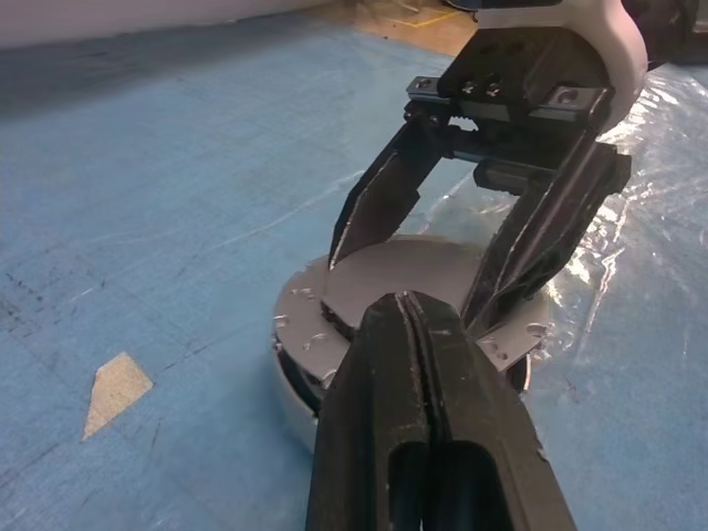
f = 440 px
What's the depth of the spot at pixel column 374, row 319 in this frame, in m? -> 0.08 meters
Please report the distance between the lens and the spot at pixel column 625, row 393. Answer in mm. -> 190 millimeters
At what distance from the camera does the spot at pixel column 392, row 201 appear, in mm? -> 173 millimeters
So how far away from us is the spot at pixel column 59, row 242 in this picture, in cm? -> 24 centimeters
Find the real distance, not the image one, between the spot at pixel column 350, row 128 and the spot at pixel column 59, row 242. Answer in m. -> 0.24 meters
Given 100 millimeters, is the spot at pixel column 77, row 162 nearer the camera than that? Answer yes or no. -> no
